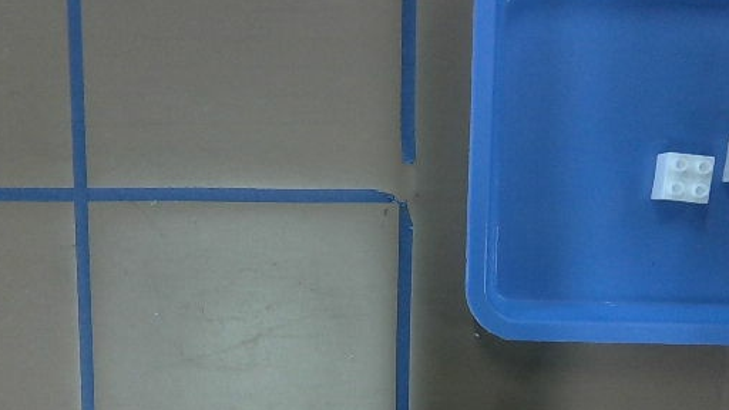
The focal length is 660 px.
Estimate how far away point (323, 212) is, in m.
0.48
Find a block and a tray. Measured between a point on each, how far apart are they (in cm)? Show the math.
Block: at (682, 172), depth ≈ 45.0 cm
Tray: at (625, 51), depth ≈ 46.1 cm
Difference in the image plane ≈ 9.3 cm
Depth difference = 46.1 − 45.0 = 1.1 cm
Straight-line distance = √(difference in the image plane² + depth difference²) = √(9.3² + 1.1²) = 9.4 cm
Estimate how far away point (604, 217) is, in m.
0.47
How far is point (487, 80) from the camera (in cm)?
43.7
